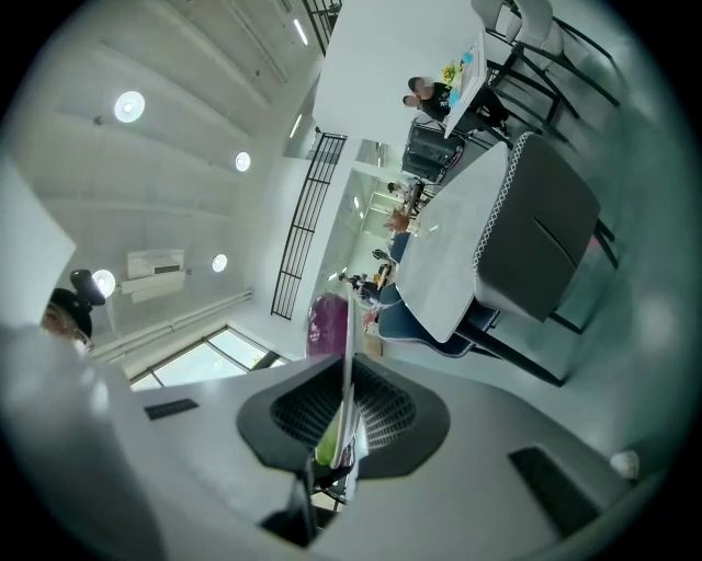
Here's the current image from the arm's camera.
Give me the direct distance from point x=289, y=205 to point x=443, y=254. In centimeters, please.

534.6

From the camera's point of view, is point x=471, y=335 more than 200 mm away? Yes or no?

yes

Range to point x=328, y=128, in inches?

155.4

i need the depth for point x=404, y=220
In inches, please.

46.8

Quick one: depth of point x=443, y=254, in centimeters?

59.8

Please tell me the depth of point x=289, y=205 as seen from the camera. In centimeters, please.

490.9

